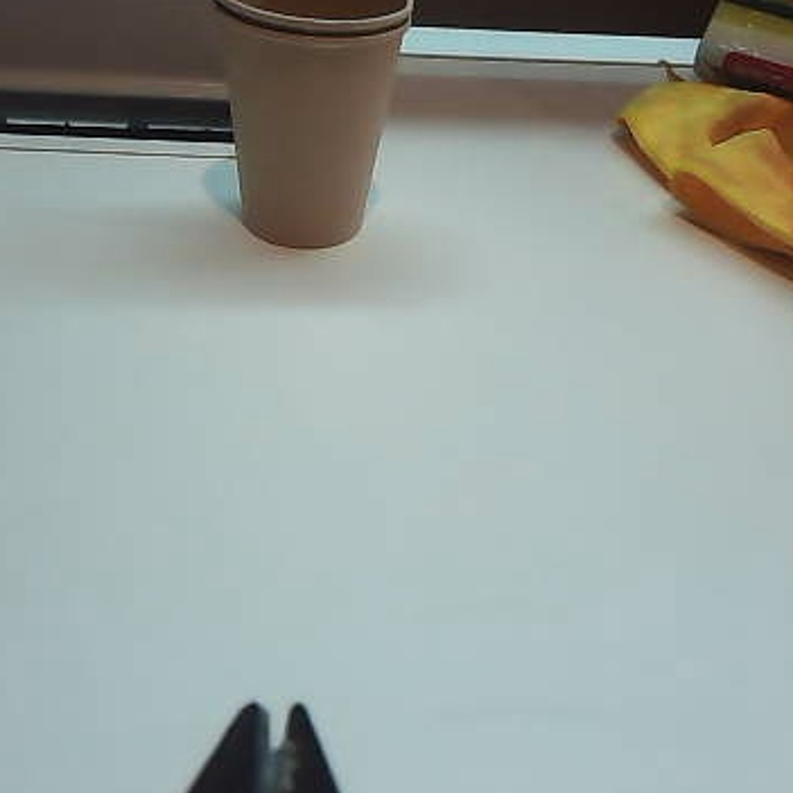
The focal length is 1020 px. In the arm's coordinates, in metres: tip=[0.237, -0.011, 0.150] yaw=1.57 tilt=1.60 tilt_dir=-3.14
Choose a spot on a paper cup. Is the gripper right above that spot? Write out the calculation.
Paper cup: at (308, 107)
Where the gripper would land: below the picture
Offset right in the picture ≈ -0.019 m
Offset up in the picture ≈ 0.316 m
Picture right, in the arm's axes = (cos(yaw), sin(yaw)) = (cos(1.57), sin(1.57)) = (0.001, 1.000)
Picture up, in the arm's axes = (-sin(yaw), cos(yaw)) = (-1.000, 0.001)
Move = offset right × picture right + offset up × picture up = -0.019 × (0.001, 1.000) + 0.316 × (-1.000, 0.001) = (-0.316, -0.019) m
Target = tip + move = (0.237, -0.011) + (-0.316, -0.019) = (-0.079, -0.030) m
Distance to move = √((-0.316)² + (-0.019)²) = 0.317 m
Lined up (within 0.02 m)? 0.317 ≥ 0.02, so no
